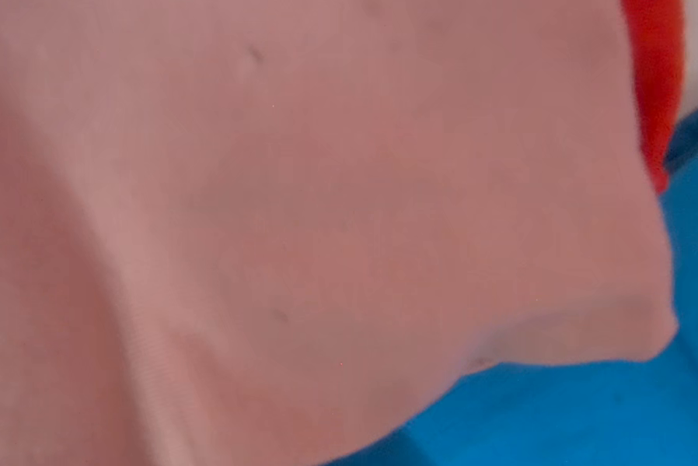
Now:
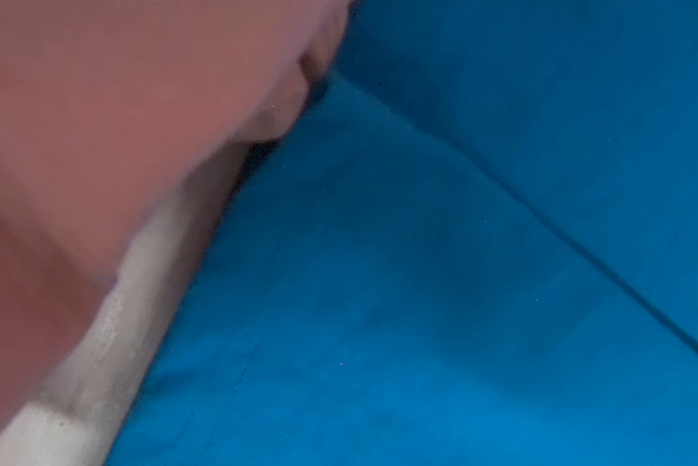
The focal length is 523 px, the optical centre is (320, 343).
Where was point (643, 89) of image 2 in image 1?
out of view
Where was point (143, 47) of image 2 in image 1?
[313, 392]
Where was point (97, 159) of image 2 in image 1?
[252, 439]
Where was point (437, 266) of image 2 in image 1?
out of view
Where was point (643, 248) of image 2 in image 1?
out of view
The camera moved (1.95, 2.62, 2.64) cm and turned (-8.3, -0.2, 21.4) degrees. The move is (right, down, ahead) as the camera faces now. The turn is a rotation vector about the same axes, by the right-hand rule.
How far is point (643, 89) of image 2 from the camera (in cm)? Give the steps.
Match in image 1: out of view, so can't triangulate
Estimated depth: about 10.6 cm
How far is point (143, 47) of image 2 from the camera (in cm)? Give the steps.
Match in image 1: (313, 392)
Lens distortion: small, but non-square pixels can throw off triangulation
Estimated depth: about 5.8 cm
